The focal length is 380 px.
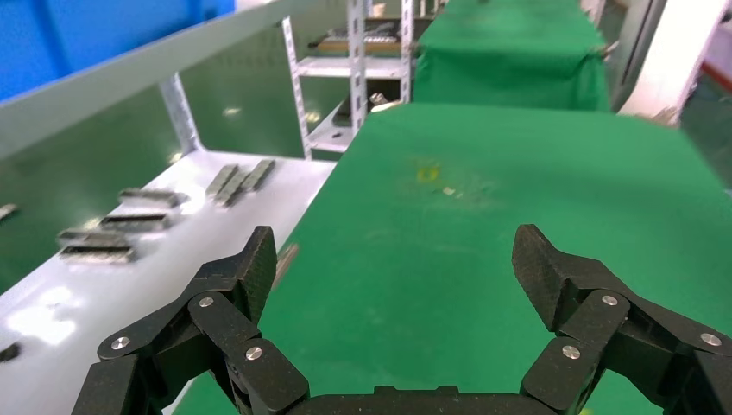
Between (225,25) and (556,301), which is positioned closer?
(556,301)

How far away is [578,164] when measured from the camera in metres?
0.646

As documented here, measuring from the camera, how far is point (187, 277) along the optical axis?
25.53 inches

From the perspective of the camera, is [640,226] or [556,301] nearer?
[556,301]

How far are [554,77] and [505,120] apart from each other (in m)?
0.657

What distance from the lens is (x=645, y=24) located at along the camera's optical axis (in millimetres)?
1644

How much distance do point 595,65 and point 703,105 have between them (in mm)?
2812

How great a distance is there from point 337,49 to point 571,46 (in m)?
0.899

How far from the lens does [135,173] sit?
2.577 meters

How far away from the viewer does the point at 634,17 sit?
1.736 m

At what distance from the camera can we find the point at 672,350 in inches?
3.70

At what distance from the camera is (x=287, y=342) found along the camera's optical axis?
392mm

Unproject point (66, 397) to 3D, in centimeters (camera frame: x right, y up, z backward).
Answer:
(-38.3, -23.6, -47.4)

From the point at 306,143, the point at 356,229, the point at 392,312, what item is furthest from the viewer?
the point at 306,143

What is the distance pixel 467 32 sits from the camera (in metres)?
1.420

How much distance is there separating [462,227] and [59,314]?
0.632 meters

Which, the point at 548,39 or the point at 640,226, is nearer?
the point at 640,226

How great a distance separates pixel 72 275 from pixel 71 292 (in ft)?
0.153

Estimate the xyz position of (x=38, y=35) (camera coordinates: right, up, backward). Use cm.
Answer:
(-18.6, 9.9, -21.1)

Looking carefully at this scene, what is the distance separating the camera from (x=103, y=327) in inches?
22.05

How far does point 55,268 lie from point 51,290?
6.2cm

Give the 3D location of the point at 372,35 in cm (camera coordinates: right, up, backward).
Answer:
(2.4, 78.4, -166.6)

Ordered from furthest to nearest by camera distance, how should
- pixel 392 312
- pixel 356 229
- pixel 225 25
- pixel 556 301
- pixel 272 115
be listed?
pixel 272 115 > pixel 356 229 > pixel 392 312 > pixel 225 25 > pixel 556 301
